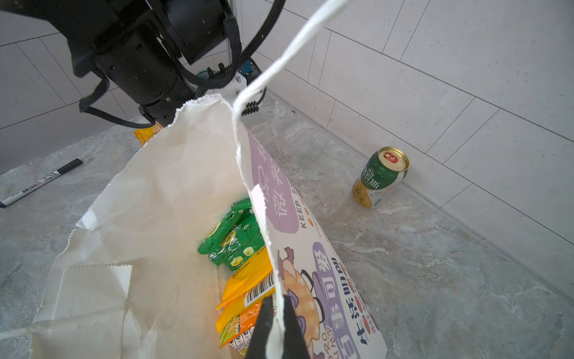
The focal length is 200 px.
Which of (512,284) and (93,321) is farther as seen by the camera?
(512,284)

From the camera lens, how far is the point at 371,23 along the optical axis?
0.378 meters

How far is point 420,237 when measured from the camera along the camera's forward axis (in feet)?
1.325

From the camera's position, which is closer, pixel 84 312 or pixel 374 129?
pixel 84 312

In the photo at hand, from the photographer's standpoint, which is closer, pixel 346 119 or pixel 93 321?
pixel 93 321

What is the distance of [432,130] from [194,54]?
437 millimetres

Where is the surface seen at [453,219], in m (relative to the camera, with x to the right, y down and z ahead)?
(0.398, 0.054, 0.453)

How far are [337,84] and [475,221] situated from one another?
413 mm

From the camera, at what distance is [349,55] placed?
1.424 ft

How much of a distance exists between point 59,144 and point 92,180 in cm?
21.1

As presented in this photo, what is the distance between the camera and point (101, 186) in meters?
0.421

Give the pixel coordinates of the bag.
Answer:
(310, 236)

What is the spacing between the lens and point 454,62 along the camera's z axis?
12.86 inches

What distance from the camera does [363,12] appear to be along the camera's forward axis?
1.237 feet

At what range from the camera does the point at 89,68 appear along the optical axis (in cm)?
18.2

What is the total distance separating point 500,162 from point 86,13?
22.48 inches

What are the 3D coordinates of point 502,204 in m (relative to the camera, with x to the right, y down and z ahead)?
(0.425, 0.018, 0.379)

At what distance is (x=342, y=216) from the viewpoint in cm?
41.7
